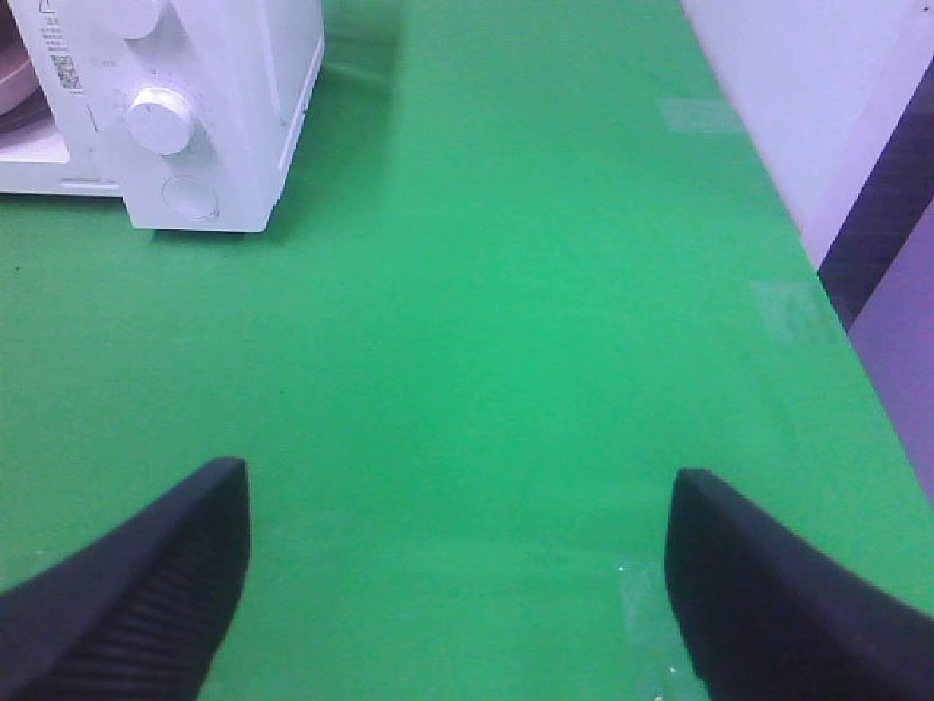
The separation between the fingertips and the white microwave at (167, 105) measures 38.4 cm.
